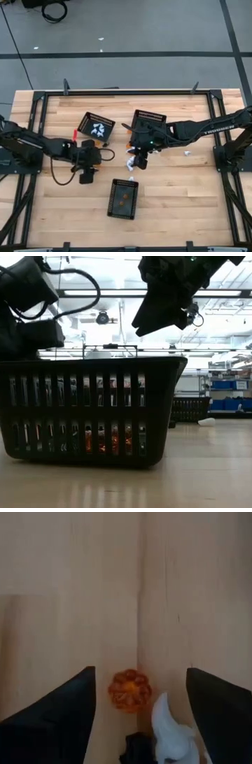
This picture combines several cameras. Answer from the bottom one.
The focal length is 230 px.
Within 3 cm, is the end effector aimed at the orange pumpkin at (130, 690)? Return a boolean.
True
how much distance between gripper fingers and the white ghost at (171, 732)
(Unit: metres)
About 0.033 m.
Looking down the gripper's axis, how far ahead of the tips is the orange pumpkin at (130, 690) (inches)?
Something like 0.4 in.
